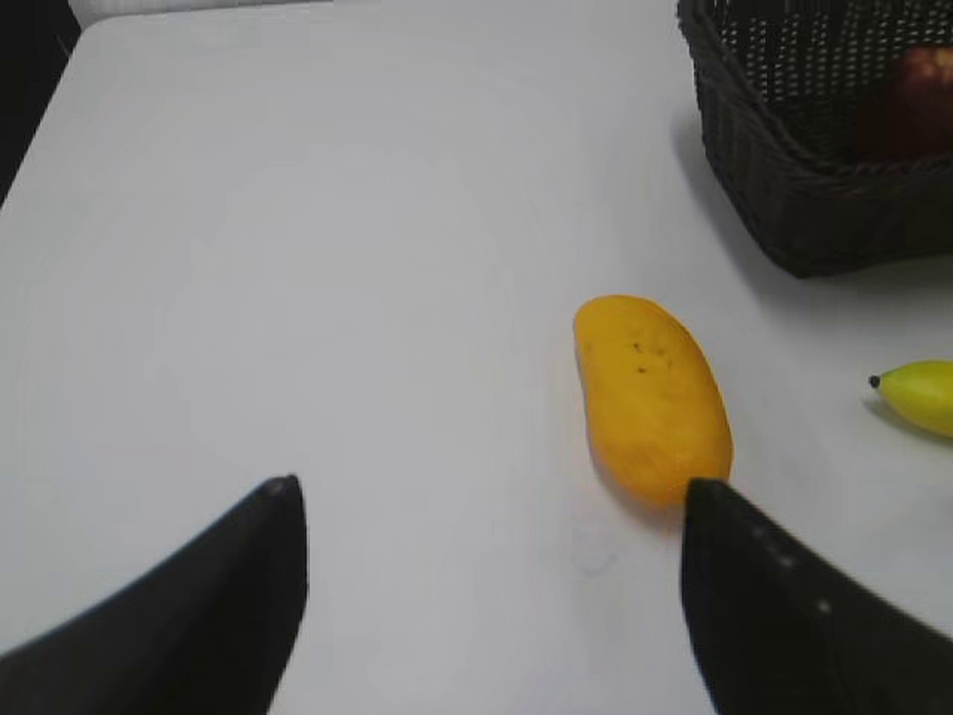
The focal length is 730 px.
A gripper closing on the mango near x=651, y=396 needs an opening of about 60 millimeters.
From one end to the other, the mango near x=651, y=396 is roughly 110 millimeters.
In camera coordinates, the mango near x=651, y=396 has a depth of 322 millimeters.
